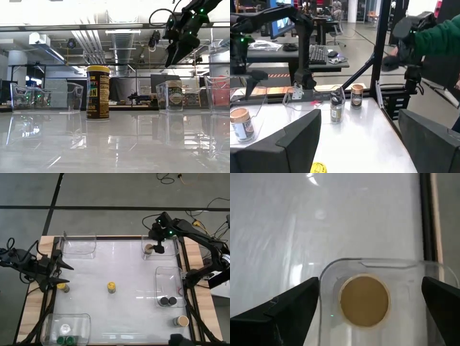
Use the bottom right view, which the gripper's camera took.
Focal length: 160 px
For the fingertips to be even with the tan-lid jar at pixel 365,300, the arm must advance 2 inches.
